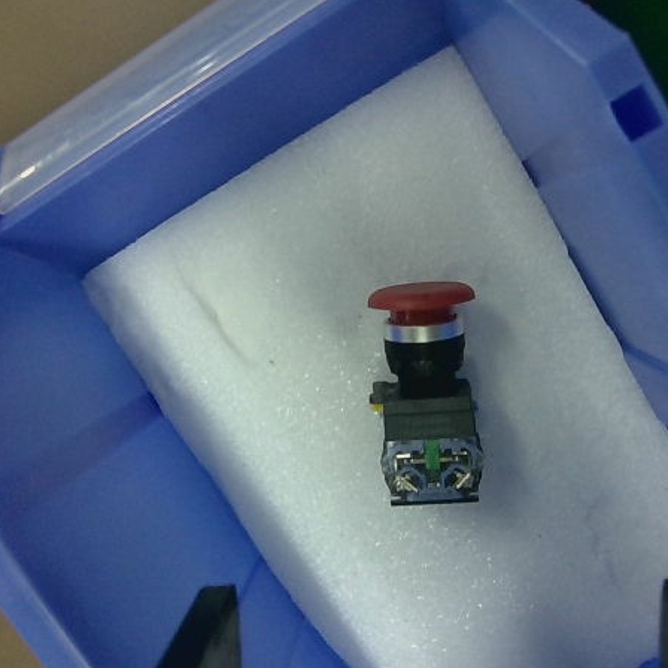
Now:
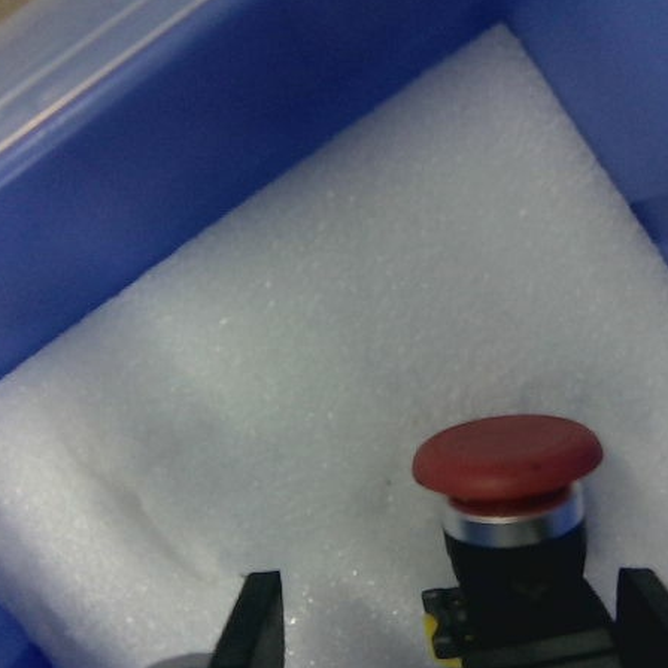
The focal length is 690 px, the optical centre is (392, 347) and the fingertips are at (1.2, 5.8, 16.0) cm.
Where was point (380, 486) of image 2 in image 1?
[355, 318]
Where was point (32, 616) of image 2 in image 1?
[150, 373]
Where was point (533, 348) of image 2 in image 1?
[454, 244]
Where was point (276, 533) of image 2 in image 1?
[292, 339]
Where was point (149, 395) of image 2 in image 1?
[227, 250]
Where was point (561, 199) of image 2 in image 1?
[479, 154]
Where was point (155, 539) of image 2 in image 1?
[223, 335]
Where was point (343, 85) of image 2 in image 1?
[351, 79]
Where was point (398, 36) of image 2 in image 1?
[384, 52]
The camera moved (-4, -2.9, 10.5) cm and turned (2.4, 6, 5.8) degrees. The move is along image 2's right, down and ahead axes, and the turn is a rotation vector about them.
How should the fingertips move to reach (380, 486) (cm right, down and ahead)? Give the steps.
In image 1: (355, 318)
Lens distortion: small
Without the rotation = (355, 318) rotated by (-2.4, -6, -5.8) degrees = (281, 354)
Disparity in y = 354 - 486 = -132 px
Pixels from centre = 354 - 347 = 7 px
Depth = (focal length * move down - pixels from centre * move ahead) / disparity = (690 * (-2.9) - 7 * 10.5) / (-132) = (-2001 - 73.5) / (-132) = -2074.5 / (-132) = 15.7 cm
Right of the camera = (x - centre x) * depth / focal length = (380 - 392) * 15.7 / 690 = -0.3 cm
Down from the camera = (y - centre y) * depth / focal length = (486 - 347) * 15.7 / 690 = 3.2 cm
From the fingertips = (right, down, depth) - fingertips = (-0.3, 3.2, 15.7) - (1.2, 5.8, 16.0) = (-1.5, -2.6, -0.3) cm
Is that point where the fingertips would close? no
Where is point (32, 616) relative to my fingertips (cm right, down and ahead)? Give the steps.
In image 1: (150, 373)
Lens distortion: small
Without the rotation = (150, 373) rotated by (-2.4, -6, -5.8) degrees = (70, 433)
Disparity in y = 433 - 616 = -183 px
Pixels from centre = 433 - 347 = 86 px
Depth = (focal length * move down - pixels from centre * move ahead) / disparity = (690 * (-2.9) - 86 * 10.5) / (-183) = (-2001 - 903) / (-183) = -2904 / (-183) = 15.9 cm
Right of the camera = (x - centre x) * depth / focal length = (32 - 392) * 15.9 / 690 = -8.3 cm
Down from the camera = (y - centre y) * depth / focal length = (616 - 347) * 15.9 / 690 = 6.2 cm
From the fingertips = (right, down, depth) - fingertips = (-8.3, 6.2, 15.9) - (1.2, 5.8, 16.0) = (-9.5, 0.4, -0.1) cm
Is that point where the fingertips would close? no
